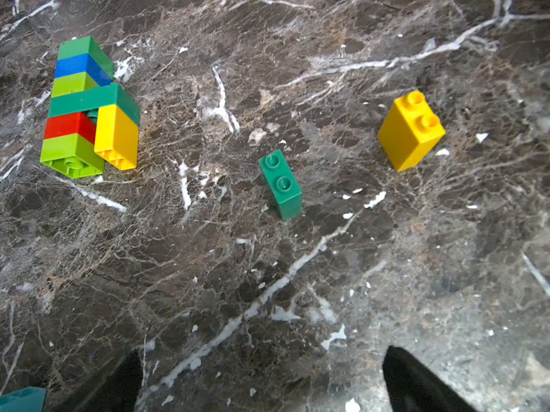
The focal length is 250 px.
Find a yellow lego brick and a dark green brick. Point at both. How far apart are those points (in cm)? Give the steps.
Yellow lego brick: pixel (412, 130), depth ≈ 15.0 cm
Dark green brick: pixel (282, 183), depth ≈ 15.1 cm
Offset across the image ≈ 8.3 cm
Depth offset = 15.1 − 15.0 = 0.1 cm
Straight-line distance = √(offset across the image² + depth offset²) = √(8.3² + 0.1²) = 8.3 cm
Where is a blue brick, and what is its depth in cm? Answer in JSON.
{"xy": [81, 63], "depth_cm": 22.0}
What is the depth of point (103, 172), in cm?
22.3
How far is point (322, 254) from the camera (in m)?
0.176
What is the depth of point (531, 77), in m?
0.184
